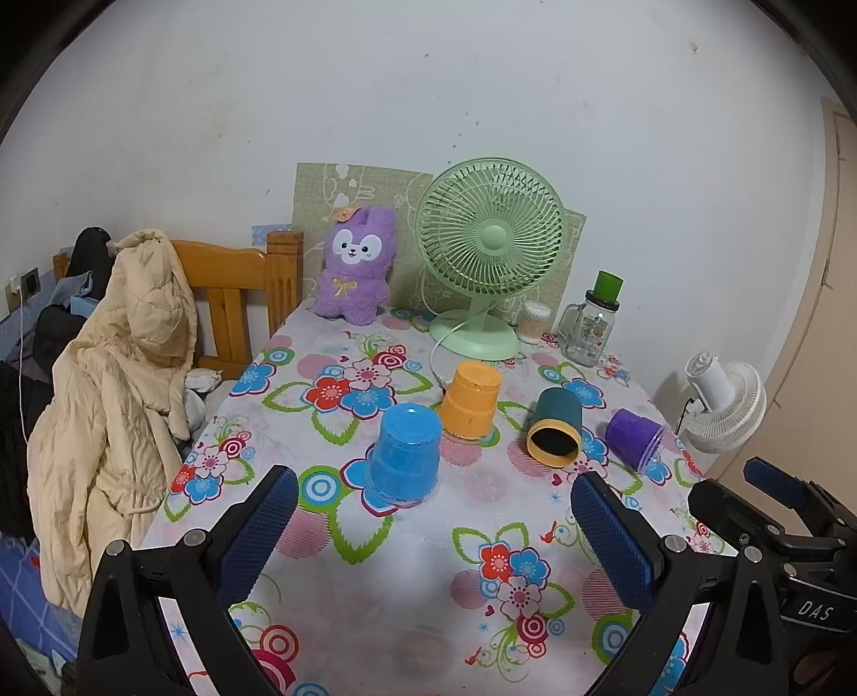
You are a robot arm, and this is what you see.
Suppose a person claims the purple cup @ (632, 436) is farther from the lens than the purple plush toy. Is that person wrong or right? Wrong.
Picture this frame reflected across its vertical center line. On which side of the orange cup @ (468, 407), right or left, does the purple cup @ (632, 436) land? Left.
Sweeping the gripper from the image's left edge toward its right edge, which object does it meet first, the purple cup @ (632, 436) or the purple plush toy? The purple plush toy.
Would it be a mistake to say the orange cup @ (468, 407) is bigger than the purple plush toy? Yes.
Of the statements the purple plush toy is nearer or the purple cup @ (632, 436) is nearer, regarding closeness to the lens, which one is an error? The purple plush toy is nearer.
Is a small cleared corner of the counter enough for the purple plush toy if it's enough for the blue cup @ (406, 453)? No.
